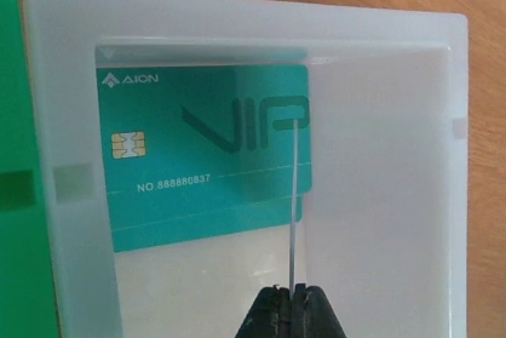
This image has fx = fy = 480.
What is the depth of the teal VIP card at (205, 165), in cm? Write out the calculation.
Actual size ≈ 6.4 cm
Opposite edges: (202, 67), (208, 237)
Size in pixels = √((208 - 202)² + (237 - 67)²) = 170 px
Depth = focal length · actual size / size in pixels = 480 · 6.4 / 170 = 18.1 cm
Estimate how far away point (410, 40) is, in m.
0.132
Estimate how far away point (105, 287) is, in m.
0.090
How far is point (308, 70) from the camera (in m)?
0.197
